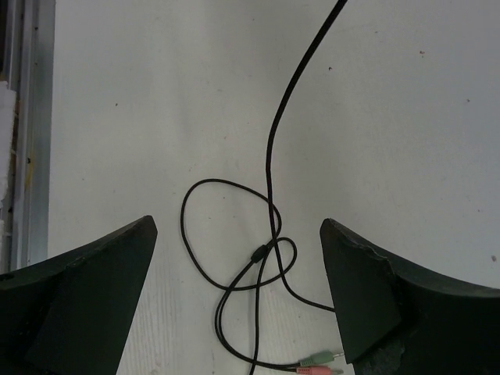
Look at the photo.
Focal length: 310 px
**what's the side-to-side gap from the fingers to the rail at (39, 117)
Report lengths in m.**
Left by 0.249 m.

**Camera-to-rail at (39, 117) range (m)?**
0.365 m.

